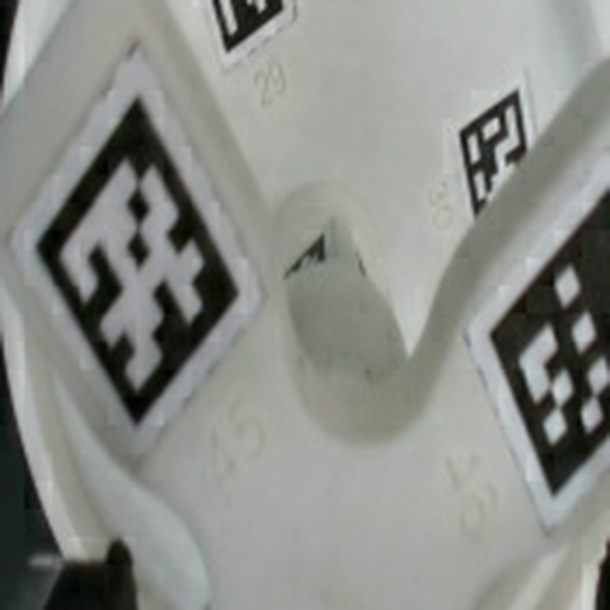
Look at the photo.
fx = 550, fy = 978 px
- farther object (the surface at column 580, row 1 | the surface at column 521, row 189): surface at column 580, row 1
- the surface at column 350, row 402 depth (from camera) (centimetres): 8.7
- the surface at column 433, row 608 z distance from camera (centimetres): 8.6
